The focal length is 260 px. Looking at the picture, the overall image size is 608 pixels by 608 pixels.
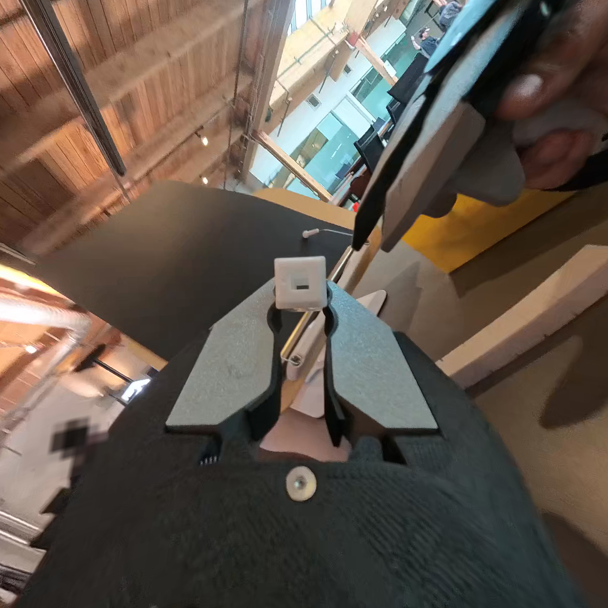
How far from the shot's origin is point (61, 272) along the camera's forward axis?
15.19 inches

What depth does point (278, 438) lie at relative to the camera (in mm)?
396

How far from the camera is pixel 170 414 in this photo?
2.60 inches

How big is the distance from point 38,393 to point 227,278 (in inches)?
240.49

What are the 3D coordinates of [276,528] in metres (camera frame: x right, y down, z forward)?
(-0.005, 0.038, 0.044)

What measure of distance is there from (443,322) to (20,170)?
412.1 centimetres

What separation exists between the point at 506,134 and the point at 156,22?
4374mm

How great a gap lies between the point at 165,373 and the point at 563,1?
0.623 ft

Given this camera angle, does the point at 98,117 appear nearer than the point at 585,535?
No

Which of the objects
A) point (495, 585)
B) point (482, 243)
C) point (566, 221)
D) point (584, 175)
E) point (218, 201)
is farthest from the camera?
point (218, 201)

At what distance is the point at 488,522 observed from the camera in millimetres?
45

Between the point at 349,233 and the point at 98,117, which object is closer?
the point at 349,233

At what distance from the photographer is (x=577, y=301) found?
164mm

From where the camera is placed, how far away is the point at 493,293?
236 millimetres

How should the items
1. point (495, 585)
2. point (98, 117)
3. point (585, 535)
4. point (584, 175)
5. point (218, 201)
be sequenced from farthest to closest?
1. point (98, 117)
2. point (218, 201)
3. point (584, 175)
4. point (585, 535)
5. point (495, 585)

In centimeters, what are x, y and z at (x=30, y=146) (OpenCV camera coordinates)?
(-244.9, -141.0, 229.7)

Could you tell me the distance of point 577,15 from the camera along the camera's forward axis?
105mm

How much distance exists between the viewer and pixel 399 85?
1.828 metres

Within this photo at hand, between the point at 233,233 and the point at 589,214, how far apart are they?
388 millimetres

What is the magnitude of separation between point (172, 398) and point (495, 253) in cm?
31.7

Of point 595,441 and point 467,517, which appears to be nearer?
point 467,517

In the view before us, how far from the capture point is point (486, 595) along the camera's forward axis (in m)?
0.038

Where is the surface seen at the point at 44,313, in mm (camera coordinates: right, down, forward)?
(-3197, 115, 3165)
